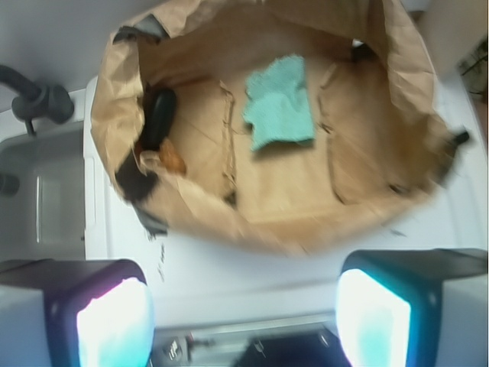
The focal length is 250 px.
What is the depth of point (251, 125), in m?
0.277
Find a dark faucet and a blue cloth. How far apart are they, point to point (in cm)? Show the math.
Dark faucet: at (34, 100), depth ~ 26.9 cm
Blue cloth: at (280, 102), depth ~ 25.8 cm
Gap across the image ~ 27.5 cm
Depth gap = 26.9 - 25.8 = 1.1 cm
Total distance = sqrt(gap across the image**2 + depth gap**2) = sqrt(27.5**2 + 1.1**2) = 27.5 cm
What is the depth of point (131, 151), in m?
0.159
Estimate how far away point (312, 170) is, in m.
0.264
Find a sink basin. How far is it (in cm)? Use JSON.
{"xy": [45, 199], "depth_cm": 29.6}
